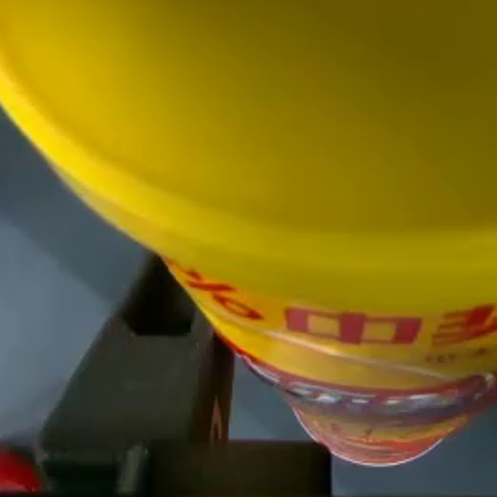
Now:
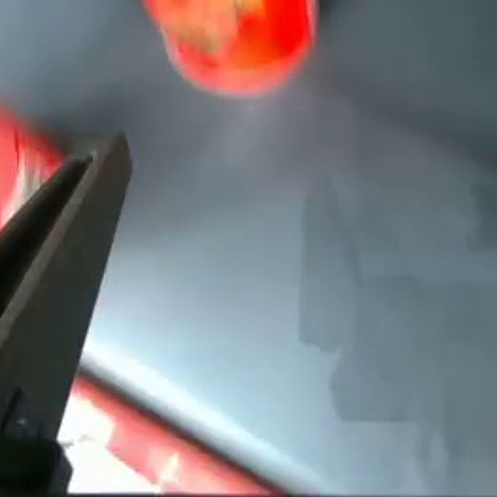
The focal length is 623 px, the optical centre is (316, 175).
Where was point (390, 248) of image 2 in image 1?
out of view
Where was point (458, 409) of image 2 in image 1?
out of view
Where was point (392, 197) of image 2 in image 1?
out of view
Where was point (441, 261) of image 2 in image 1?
out of view
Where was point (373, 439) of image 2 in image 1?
out of view
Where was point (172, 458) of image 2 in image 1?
out of view
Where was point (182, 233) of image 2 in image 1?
out of view
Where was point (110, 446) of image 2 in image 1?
out of view
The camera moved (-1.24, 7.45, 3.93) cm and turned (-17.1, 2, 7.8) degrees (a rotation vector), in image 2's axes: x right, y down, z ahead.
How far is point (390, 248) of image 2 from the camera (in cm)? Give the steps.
Same point in image 1: out of view, so can't triangulate
Depth ≈ 23.1 cm
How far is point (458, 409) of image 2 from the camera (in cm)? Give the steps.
Same point in image 1: out of view, so can't triangulate
Depth ≈ 21.1 cm
